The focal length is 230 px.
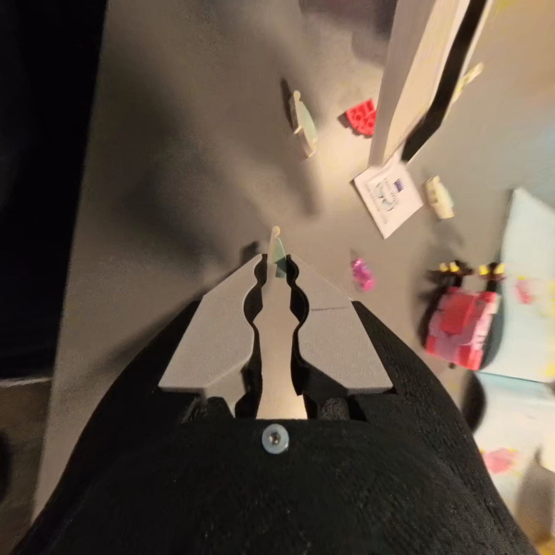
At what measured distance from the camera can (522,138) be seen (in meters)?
0.247

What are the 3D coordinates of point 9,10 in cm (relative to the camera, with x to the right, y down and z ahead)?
(-17.8, -17.7, 15.5)

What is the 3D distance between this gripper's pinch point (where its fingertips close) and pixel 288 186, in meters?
0.051

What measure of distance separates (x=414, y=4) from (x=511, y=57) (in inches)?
11.62

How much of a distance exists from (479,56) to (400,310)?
250mm

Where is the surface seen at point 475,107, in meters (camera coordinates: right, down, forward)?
(0.187, -0.160, 0.220)

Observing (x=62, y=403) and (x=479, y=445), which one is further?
(x=479, y=445)

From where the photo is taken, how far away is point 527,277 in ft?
0.834

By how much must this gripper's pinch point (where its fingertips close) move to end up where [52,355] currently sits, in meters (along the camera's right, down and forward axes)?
(-0.194, 0.081, 0.048)

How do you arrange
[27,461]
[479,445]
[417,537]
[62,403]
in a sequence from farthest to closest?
[27,461], [479,445], [62,403], [417,537]

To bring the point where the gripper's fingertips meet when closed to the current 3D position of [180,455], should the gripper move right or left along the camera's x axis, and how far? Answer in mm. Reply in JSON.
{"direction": "left", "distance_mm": 19}

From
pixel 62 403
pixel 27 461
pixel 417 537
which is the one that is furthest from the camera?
pixel 27 461

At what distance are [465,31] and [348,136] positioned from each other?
7.9 centimetres

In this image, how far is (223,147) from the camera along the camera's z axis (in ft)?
0.476

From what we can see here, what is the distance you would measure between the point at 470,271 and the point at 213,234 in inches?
9.19

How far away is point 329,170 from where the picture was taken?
0.171 meters

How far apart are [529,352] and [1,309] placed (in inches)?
18.82

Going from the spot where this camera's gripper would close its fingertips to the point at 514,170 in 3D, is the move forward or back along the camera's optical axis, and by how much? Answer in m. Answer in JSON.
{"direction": "forward", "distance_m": 0.092}

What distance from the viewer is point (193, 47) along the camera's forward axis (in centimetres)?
13.6

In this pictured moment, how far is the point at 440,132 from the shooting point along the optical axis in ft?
0.678

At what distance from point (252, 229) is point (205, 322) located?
0.277 ft

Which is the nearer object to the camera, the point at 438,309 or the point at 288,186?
the point at 288,186

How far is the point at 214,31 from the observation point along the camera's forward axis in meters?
0.139

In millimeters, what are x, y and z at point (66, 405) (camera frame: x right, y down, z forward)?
(-114, 69, 125)

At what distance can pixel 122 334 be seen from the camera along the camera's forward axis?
132 millimetres

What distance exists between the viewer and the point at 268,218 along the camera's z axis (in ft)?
0.518

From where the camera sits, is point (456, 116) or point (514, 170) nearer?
point (456, 116)
